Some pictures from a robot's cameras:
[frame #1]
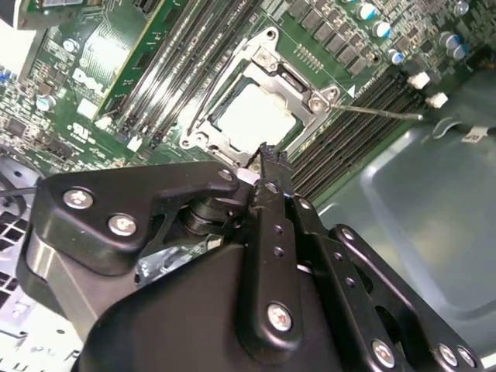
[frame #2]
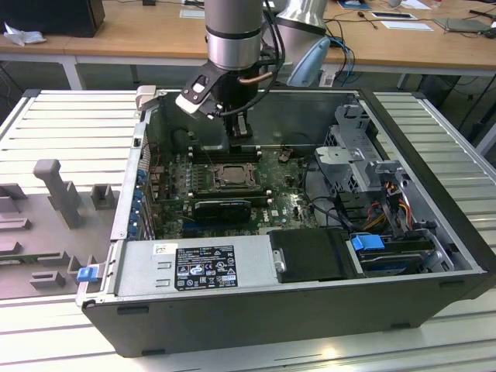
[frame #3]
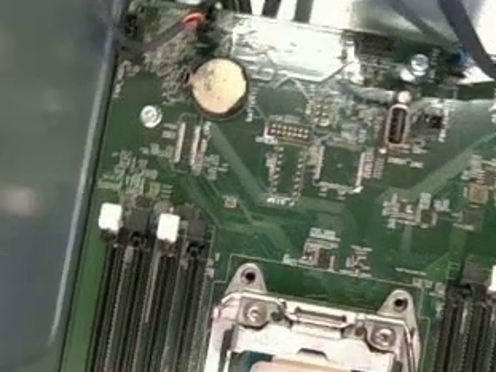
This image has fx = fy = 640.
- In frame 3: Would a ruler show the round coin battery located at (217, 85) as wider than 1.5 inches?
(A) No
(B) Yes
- A
